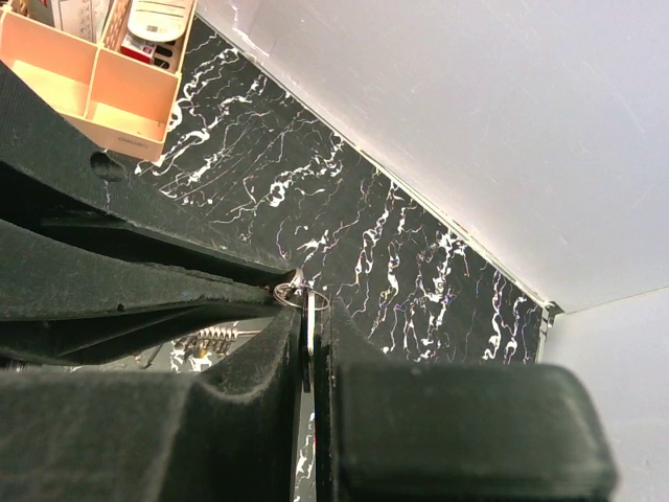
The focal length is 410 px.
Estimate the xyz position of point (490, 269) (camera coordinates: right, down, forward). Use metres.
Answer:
(0.288, 0.027, 0.759)

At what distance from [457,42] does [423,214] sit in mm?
276

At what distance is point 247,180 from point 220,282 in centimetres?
45.1

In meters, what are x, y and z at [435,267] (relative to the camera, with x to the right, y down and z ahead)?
(0.167, 0.021, 0.686)

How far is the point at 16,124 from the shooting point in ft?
0.29

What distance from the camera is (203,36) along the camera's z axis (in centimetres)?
62.2

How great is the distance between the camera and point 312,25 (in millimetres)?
610

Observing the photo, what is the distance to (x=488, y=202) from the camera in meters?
0.72

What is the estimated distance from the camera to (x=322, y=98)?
2.257 ft

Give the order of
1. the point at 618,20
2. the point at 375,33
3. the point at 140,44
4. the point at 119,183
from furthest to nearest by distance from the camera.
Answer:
the point at 375,33 → the point at 140,44 → the point at 618,20 → the point at 119,183

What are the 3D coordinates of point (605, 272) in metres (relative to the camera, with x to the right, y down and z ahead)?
(0.478, 0.031, 0.720)

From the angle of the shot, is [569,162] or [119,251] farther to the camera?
[569,162]

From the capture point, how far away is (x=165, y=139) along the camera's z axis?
47.9 cm

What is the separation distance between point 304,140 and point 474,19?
28.6 centimetres

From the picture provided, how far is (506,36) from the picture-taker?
52.7cm

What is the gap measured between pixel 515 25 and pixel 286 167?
1.159 ft

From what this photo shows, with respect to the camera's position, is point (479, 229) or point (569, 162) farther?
point (479, 229)

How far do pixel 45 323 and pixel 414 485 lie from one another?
126mm

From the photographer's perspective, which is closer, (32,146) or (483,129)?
(32,146)

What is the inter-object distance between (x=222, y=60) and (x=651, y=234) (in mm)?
717

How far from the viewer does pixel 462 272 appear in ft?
2.35

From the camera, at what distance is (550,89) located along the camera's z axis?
0.55 m

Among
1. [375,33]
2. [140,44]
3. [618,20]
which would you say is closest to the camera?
[618,20]
